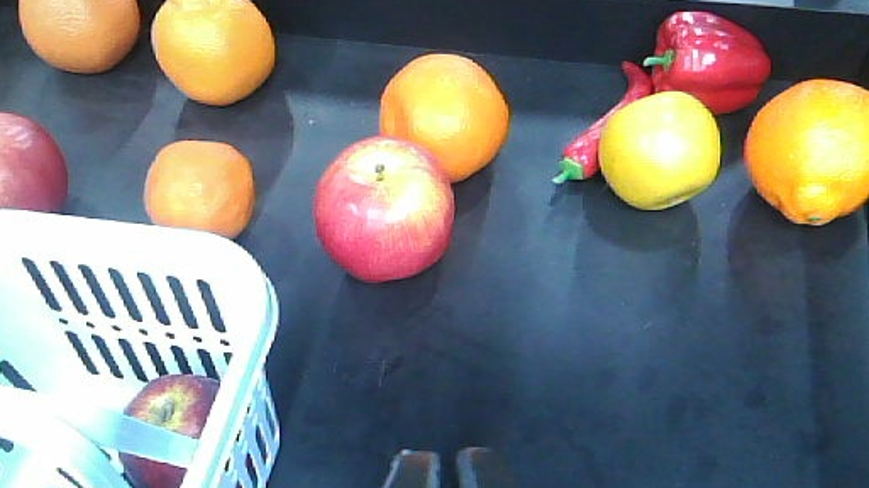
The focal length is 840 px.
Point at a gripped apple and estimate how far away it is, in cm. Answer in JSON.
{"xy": [383, 197], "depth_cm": 53.9}
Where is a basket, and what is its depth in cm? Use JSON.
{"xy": [44, 316], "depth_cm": 48.2}
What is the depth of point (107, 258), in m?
0.439
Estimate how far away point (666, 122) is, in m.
0.574
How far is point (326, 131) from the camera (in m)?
0.695
